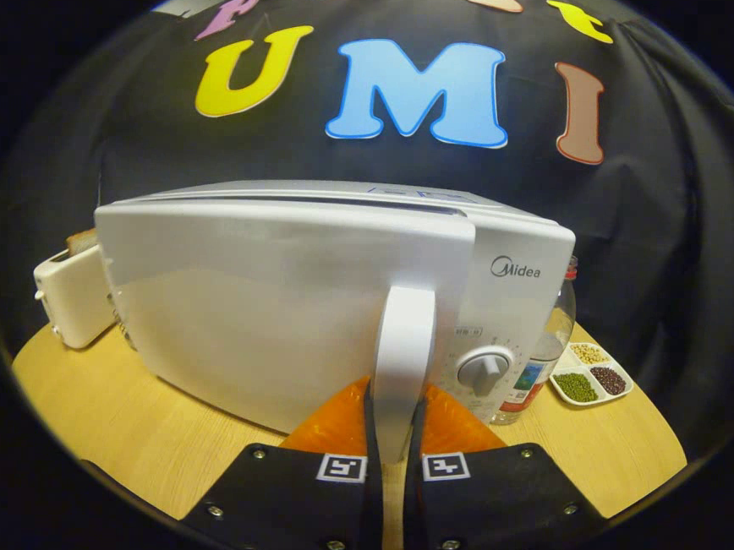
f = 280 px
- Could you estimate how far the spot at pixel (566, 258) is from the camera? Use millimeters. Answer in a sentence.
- The z-distance from the camera to the spot at pixel (566, 258) is 121 mm.
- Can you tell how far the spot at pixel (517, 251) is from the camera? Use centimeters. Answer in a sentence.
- The spot at pixel (517, 251) appears at a camera distance of 12.4 cm.
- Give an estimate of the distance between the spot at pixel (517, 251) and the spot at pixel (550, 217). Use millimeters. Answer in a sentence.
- In the real scene, the spot at pixel (517, 251) and the spot at pixel (550, 217) are separated by 451 mm, point to point.
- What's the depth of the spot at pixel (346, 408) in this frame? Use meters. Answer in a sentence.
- The range from the camera to the spot at pixel (346, 408) is 0.105 m.
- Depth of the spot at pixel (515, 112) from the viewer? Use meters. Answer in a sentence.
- Seen from the camera, the spot at pixel (515, 112) lies at a depth of 0.383 m.
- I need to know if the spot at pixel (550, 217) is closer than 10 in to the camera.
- Nope
